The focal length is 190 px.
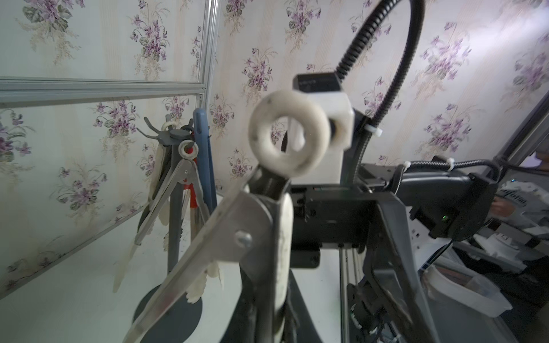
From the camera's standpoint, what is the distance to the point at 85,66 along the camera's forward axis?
0.428 m

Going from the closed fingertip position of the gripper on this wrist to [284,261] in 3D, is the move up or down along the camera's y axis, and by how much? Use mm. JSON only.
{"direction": "up", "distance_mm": 18}

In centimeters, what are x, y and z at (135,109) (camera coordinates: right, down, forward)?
(-40.4, -16.6, 57.1)

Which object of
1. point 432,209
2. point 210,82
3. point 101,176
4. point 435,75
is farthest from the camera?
point 210,82

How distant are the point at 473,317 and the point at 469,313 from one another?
0.49 inches

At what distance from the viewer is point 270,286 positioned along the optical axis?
71 mm

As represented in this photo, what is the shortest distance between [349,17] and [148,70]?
2.077 feet

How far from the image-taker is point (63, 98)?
0.380m

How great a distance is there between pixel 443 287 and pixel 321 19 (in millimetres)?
971

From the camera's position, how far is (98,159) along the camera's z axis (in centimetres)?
51.9

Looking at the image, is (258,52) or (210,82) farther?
(210,82)

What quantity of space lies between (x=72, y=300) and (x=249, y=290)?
57.6 centimetres

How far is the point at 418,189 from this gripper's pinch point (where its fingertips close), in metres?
0.270

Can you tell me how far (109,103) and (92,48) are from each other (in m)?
0.119

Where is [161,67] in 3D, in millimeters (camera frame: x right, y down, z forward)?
(-345, -300, 605)

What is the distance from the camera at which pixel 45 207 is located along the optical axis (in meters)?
0.439

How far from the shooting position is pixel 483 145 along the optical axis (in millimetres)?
597

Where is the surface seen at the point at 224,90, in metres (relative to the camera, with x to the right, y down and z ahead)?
(-0.193, -0.301, 0.791)

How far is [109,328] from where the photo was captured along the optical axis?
390 mm

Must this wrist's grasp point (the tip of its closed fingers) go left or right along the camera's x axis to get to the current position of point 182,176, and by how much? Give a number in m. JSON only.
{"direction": "left", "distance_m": 0.119}

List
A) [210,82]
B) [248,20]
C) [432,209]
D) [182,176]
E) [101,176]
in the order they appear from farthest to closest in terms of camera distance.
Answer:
[210,82], [248,20], [101,176], [432,209], [182,176]

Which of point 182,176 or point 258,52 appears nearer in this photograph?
point 182,176

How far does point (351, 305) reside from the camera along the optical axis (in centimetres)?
56.9

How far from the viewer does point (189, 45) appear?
669 millimetres

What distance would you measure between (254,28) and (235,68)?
146 millimetres

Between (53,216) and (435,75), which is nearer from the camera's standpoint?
(53,216)

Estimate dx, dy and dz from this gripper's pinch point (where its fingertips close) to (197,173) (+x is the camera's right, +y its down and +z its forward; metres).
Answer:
(-0.102, -0.044, 0.172)
